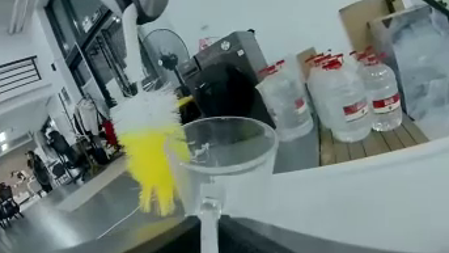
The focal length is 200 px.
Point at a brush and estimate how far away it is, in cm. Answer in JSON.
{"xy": [145, 119], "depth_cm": 15.0}
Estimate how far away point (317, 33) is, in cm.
168.3
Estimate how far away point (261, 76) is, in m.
1.403
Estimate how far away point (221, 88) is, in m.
1.549
